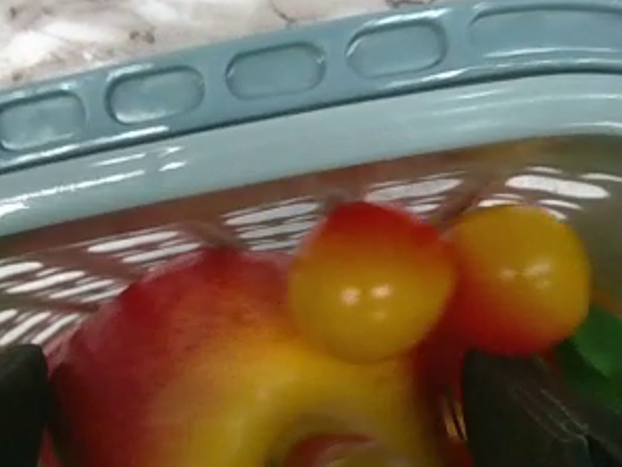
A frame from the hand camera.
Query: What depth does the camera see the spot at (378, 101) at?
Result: about 9.8cm
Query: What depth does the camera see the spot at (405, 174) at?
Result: about 11.3cm
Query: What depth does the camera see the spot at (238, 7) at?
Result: about 27.3cm
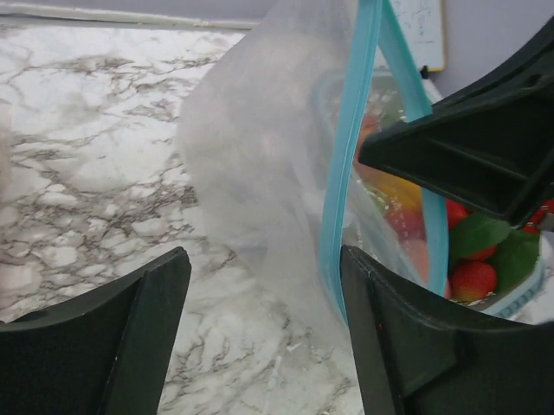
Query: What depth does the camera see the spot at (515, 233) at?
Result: about 31.4cm
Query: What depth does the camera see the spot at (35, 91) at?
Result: about 41.6cm
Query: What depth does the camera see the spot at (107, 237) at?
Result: about 36.9cm
